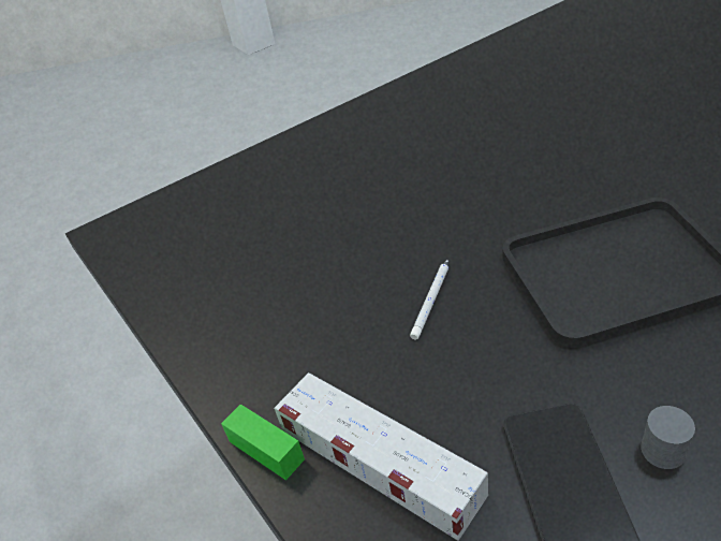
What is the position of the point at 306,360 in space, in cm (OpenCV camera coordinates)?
(-5.6, 9.4, 72.7)

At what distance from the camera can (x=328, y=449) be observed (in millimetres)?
618

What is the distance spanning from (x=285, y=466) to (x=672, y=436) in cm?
33.3

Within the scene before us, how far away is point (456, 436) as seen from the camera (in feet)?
2.080

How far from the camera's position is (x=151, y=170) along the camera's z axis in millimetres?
2794

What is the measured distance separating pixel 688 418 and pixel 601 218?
1.007 ft

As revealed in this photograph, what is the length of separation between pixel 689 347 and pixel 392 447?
0.320 meters

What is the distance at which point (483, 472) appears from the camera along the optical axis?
0.561 metres

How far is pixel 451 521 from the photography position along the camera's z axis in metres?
0.545

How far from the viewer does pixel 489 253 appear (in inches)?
31.83

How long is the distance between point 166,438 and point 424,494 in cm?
141.1

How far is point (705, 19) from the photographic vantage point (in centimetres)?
117.4

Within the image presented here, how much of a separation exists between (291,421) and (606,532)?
11.24 inches

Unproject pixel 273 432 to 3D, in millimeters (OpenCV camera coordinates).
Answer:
(-79, 146, 630)

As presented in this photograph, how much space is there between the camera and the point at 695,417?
612 millimetres

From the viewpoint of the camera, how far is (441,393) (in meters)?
0.672

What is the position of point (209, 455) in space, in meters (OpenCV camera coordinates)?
(-0.380, 0.468, 1.769)
